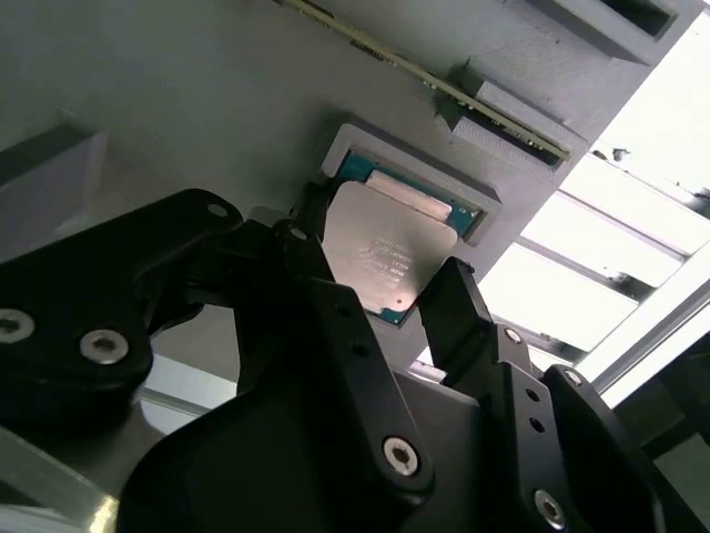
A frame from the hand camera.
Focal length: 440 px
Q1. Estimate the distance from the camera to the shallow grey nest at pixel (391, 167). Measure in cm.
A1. 13.5 centimetres.

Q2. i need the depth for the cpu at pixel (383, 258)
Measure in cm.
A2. 14.5 centimetres.

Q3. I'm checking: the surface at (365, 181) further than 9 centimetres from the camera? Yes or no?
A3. Yes.

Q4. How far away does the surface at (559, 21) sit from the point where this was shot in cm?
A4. 11.9 centimetres.

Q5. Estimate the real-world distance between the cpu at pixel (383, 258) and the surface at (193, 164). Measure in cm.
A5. 7.1 centimetres.

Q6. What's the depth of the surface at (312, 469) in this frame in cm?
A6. 6.4 centimetres.

